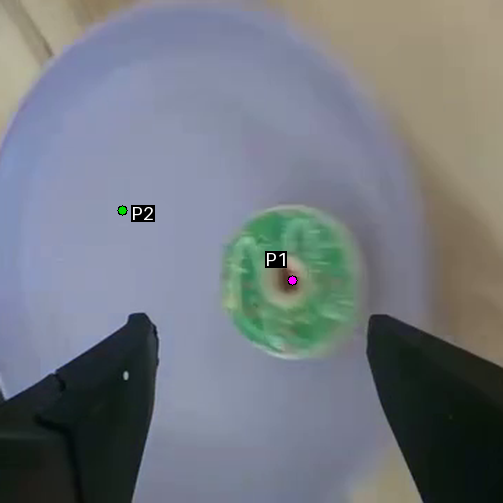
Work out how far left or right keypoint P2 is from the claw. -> 5.3 centimeters left.
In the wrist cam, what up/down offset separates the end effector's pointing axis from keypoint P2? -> 0.5 centimeters up.
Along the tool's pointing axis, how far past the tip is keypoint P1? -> 4.0 centimeters.
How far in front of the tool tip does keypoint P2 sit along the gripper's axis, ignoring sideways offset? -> 9.2 centimeters.
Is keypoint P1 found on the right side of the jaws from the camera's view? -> Yep.
